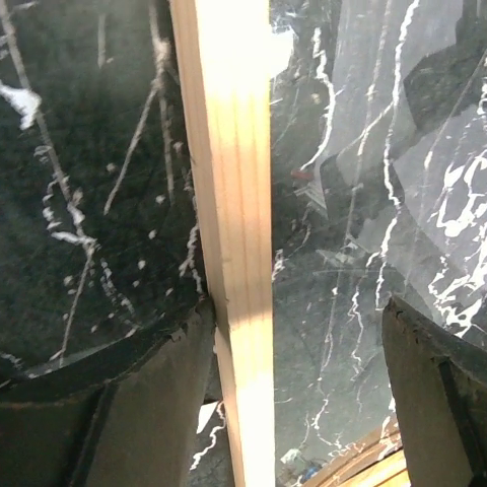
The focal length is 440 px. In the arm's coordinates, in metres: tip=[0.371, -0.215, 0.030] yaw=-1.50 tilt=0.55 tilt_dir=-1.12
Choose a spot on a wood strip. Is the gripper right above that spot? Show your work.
Wood strip: pixel (220, 27)
Going straight down, the gripper lands at: (277, 275)
Error right in the picture ≈ -0.017 m
Error up in the picture ≈ 0.086 m
Picture right, in the arm's axes = (cos(yaw), sin(yaw)) = (cos(-1.50), sin(-1.50)) = (0.071, -0.997)
Picture up, in the arm's axes = (-sin(yaw), cos(yaw)) = (0.997, 0.071)
Move = error right * picture right + error up * picture up = -0.017 * (0.071, -0.997) + 0.086 * (0.997, 0.071) = (0.085, 0.023) m
New position = tip + move = (0.371, -0.215) + (0.085, 0.023) = (0.456, -0.192) m
Distance to move = sqrt(0.085^2 + 0.023^2) = 0.088 m
Lined up (within 0.02 m)? 0.088 >= 0.02, so no
